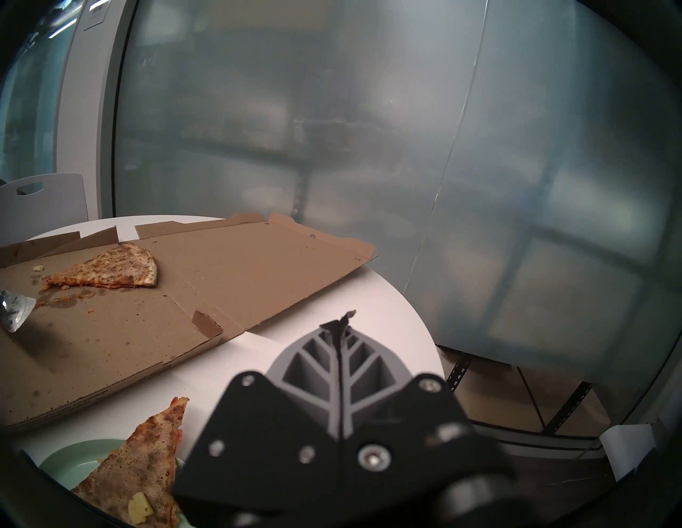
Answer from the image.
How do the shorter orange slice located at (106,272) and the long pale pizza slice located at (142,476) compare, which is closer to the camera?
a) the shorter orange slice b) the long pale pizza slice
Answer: b)
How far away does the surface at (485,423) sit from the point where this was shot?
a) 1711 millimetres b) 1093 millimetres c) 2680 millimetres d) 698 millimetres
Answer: b)
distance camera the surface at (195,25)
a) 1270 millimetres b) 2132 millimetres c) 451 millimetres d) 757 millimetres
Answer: d)
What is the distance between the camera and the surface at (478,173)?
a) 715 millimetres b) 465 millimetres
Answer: a)
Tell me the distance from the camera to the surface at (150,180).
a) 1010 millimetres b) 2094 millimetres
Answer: a)
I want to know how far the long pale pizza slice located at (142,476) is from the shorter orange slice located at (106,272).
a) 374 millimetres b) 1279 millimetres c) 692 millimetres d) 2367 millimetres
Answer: a)
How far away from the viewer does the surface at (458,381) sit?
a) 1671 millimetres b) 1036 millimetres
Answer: b)
